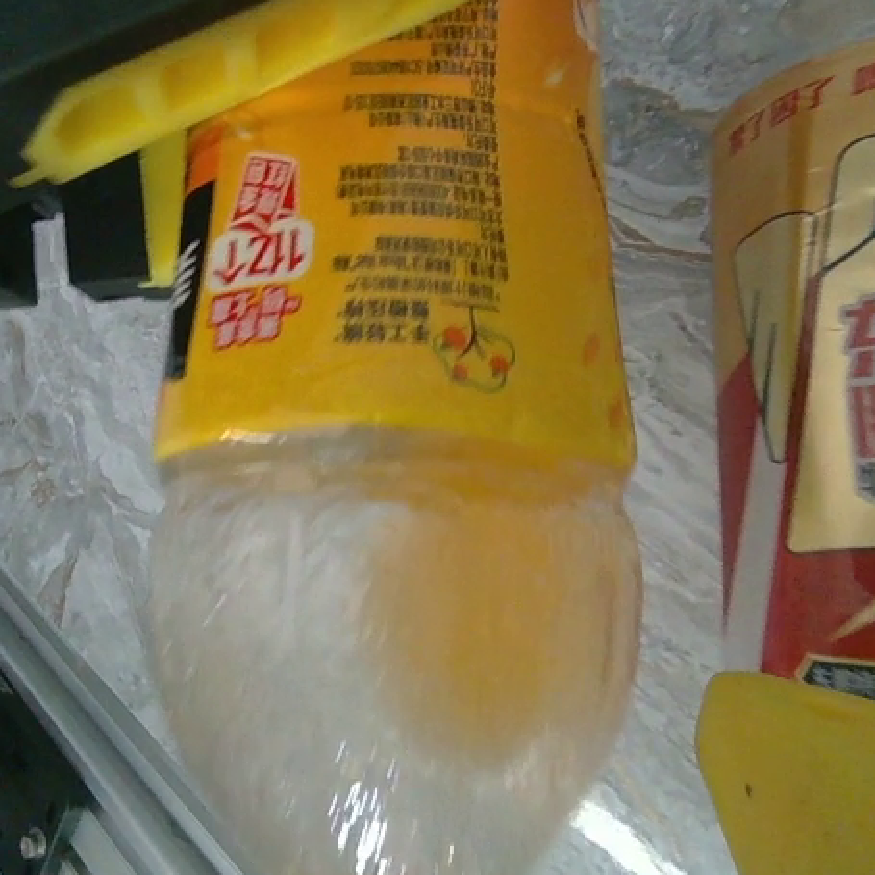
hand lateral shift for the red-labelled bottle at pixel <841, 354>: 93 mm right
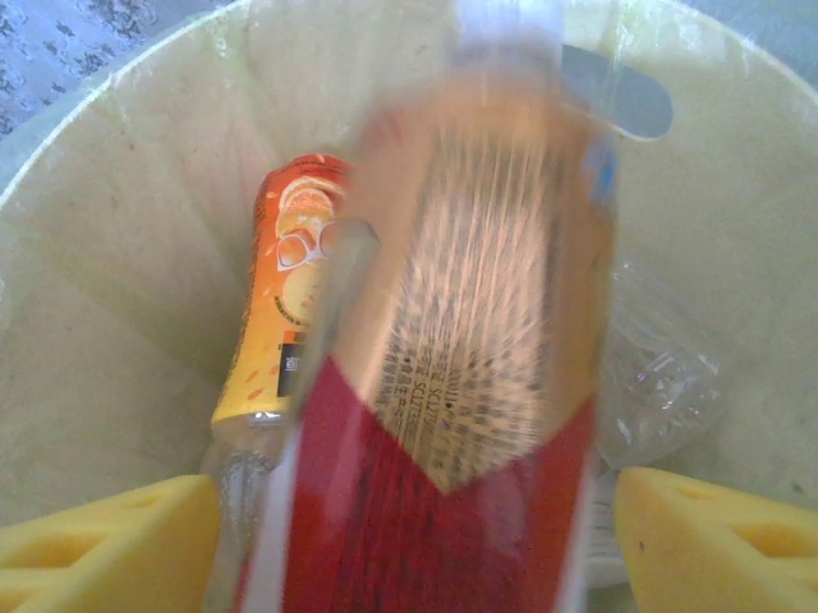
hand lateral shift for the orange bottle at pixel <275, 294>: 51 mm left
